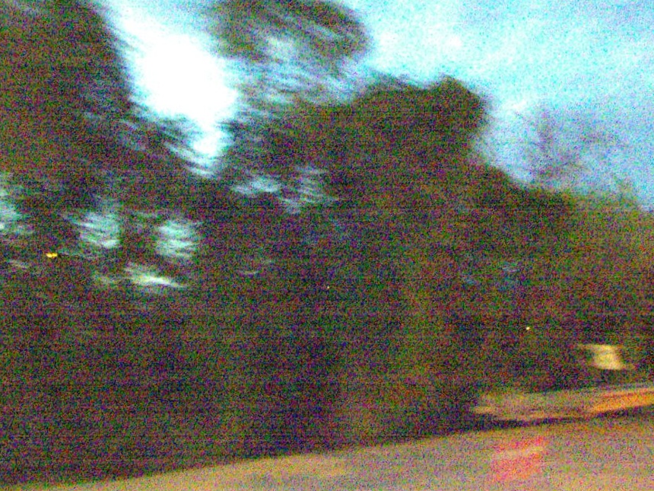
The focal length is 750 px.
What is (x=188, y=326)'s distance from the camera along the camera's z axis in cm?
1242

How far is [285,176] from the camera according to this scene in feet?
42.8

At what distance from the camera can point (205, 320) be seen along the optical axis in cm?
1483

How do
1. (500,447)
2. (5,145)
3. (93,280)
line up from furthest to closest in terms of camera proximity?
(93,280)
(500,447)
(5,145)

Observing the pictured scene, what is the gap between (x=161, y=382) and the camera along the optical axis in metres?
14.1

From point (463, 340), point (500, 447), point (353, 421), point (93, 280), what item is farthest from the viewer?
point (463, 340)

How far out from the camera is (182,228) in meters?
12.0

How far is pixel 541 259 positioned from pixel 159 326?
7.15m

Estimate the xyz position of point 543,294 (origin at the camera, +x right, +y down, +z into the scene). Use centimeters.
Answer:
(425, 96, 1542)

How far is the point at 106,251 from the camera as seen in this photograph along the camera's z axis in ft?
37.6

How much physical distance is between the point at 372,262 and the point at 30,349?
5871 millimetres

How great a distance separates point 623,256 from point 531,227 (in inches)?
89.8

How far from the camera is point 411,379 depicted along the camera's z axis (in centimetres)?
1298

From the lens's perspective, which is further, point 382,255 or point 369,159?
point 382,255

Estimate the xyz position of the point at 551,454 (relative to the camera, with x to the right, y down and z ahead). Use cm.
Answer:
(284, 255, 971)

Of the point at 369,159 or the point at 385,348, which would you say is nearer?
the point at 369,159

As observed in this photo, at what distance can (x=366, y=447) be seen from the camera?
10815 millimetres

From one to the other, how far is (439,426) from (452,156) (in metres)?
5.04

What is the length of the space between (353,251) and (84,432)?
5.47 meters

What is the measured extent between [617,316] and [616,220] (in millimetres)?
3988

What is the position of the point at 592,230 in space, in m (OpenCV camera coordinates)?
(5.63, -0.28, 16.85)

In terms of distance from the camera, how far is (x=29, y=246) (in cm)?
1003

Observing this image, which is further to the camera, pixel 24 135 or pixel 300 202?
pixel 300 202
